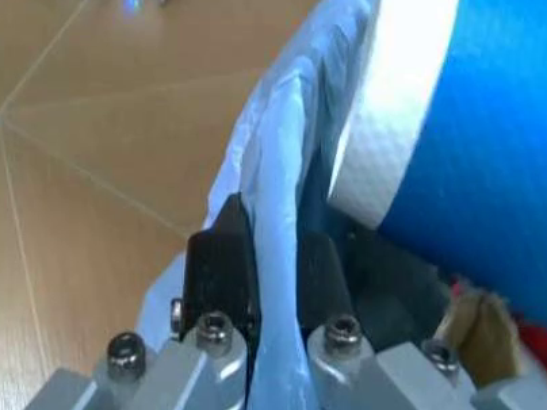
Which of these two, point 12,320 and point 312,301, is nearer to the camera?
point 312,301

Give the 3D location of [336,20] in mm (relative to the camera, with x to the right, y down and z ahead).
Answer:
(18, -40, 131)

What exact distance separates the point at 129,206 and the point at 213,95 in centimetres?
14.8

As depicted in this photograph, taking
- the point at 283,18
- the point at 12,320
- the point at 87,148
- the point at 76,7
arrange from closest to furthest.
the point at 12,320
the point at 87,148
the point at 76,7
the point at 283,18

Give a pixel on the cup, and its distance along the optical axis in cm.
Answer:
(519,150), 9.3 cm

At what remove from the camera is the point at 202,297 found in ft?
0.322

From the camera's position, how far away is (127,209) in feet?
1.252

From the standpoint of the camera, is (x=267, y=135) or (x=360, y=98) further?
(x=267, y=135)

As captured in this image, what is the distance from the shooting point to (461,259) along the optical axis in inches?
4.35

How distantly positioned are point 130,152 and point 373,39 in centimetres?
34.8

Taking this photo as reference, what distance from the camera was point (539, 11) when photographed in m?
0.093

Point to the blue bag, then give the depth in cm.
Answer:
(278, 301), 9.8 cm

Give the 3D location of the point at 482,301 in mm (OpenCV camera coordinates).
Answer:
(51, 18, 115)

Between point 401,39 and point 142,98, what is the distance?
15.26 inches

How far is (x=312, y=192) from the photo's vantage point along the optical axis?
5.21 inches

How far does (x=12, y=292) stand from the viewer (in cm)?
31.2

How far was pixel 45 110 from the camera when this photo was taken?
1.283 ft

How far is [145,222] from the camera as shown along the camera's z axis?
1.254 ft

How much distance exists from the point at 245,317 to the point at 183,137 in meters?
0.363
